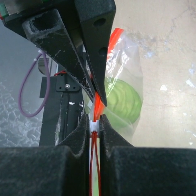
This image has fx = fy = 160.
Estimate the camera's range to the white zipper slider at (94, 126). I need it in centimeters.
11.9
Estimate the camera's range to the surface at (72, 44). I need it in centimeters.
10.6
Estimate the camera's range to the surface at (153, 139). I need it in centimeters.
39.3
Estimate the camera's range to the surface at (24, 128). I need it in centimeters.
43.0
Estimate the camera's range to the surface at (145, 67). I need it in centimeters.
45.6
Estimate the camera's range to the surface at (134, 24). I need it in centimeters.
50.9
